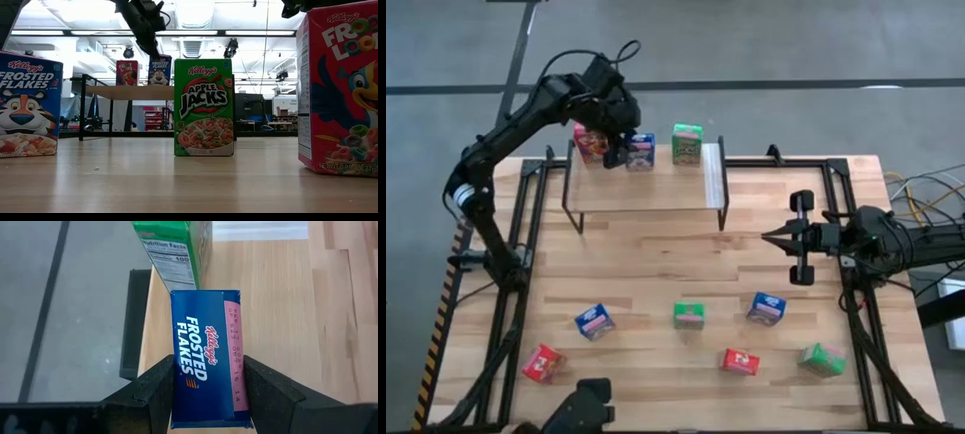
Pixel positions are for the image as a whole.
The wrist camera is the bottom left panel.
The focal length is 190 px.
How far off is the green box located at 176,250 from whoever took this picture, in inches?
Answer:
5.8 in
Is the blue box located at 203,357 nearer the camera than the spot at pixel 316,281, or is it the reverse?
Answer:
the blue box located at 203,357
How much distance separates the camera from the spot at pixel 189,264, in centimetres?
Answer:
16.8 cm
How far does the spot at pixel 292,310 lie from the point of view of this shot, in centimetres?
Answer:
22.2 cm
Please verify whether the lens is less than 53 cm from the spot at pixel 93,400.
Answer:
nope
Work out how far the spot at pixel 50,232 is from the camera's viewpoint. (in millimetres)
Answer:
1543 mm
